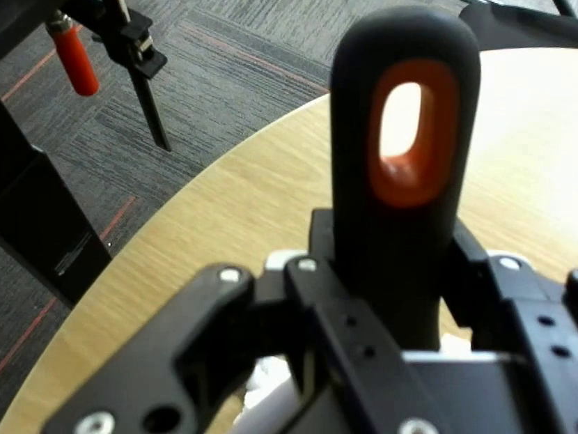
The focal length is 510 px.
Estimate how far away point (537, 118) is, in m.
0.437
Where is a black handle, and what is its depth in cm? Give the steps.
Pixel: (397, 232)
Endpoints: (331, 164), (461, 185)
Apparent span = sqrt((461 - 331)**2 + (185 - 164)**2) = 132 px
True span ~ 3.2 cm
Distance = focal length * true span / apparent span = 510 * 3.2 / 132 = 12.4 cm
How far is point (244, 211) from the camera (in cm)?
37.6
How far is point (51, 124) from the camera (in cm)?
133.3
